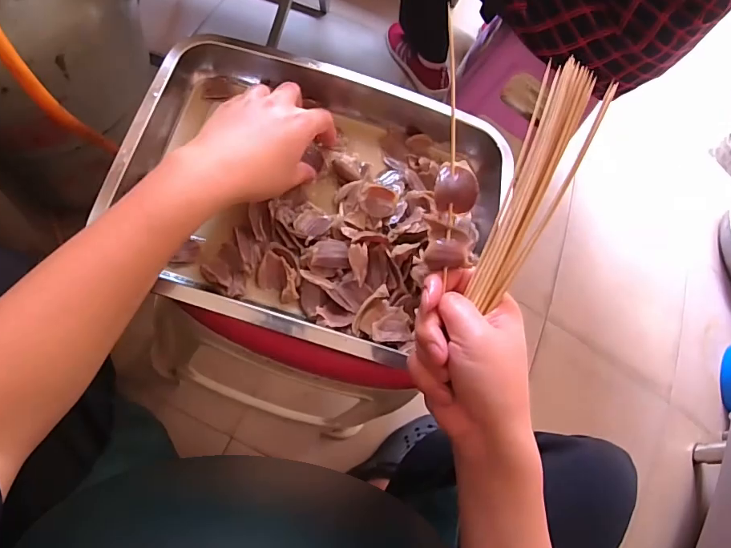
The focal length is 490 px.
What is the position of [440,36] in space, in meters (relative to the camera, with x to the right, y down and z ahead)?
(0.207, -0.549, 1.062)

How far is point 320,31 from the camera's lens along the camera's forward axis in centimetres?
116.8

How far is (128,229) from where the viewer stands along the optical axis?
27.3cm

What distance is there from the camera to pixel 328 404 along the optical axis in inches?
34.33

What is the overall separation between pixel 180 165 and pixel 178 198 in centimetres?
3.0

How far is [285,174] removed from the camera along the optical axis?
14.70 inches

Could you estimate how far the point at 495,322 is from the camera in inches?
12.56

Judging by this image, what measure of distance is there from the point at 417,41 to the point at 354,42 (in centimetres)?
17.0

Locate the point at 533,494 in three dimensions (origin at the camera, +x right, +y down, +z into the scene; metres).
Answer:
(0.124, 0.145, 0.300)

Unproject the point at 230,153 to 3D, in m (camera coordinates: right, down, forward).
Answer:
(-0.093, -0.086, 0.332)

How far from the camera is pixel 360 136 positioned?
492 millimetres

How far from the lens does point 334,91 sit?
494 mm

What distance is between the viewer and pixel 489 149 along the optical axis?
0.48 metres

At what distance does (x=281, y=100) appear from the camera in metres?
0.38

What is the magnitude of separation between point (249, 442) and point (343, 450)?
0.567ft
